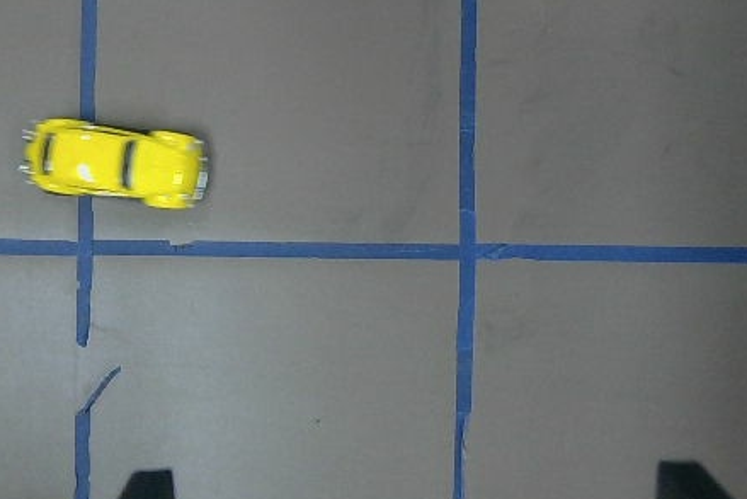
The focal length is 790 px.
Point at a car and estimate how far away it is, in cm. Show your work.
Pixel: (74, 155)
Edges: (25, 150), (207, 175)
Span in the image = sqrt((207 - 25)^2 + (175 - 150)^2) = 184 px
Physical span ≈ 11.5 cm
Distance = focal length * physical span / span in the image = 790 * 11.5 / 184 = 49.4 cm
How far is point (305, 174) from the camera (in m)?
0.507
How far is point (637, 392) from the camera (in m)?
0.500
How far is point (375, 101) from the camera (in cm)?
50.4
